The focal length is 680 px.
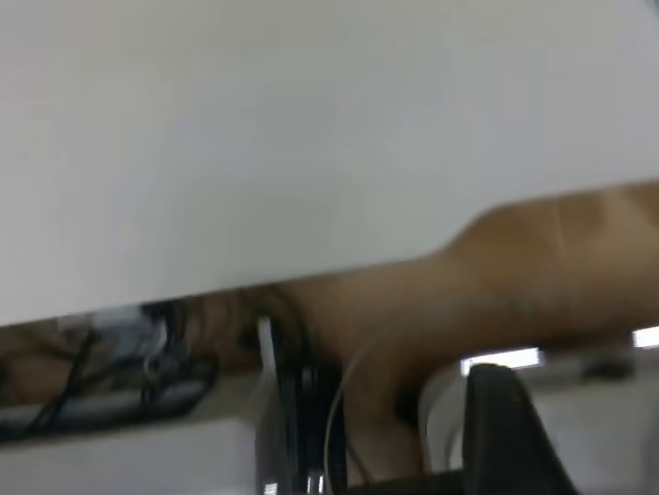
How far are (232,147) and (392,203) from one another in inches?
4.02

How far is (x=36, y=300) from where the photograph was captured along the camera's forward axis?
41.2cm

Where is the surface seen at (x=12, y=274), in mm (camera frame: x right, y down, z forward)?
(-188, 16, 412)

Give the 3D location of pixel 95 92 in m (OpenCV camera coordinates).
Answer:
(-0.139, -0.092, 0.409)

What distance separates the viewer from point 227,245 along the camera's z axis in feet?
1.353

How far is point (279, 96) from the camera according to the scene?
41.0cm

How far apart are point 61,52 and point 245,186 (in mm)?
132

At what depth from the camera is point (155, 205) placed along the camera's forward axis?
412 mm

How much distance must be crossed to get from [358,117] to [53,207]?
0.189 meters

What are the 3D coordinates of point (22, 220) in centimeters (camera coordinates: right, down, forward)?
(-18.2, -1.6, 41.2)

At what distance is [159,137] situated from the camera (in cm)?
41.1

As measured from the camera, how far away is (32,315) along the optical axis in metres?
0.411

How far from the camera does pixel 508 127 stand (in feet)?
1.349

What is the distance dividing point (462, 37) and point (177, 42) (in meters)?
0.170

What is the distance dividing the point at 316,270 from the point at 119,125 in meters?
0.146

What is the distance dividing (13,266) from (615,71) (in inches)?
14.86

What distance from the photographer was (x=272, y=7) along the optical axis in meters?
0.408

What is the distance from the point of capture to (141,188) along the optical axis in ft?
1.350
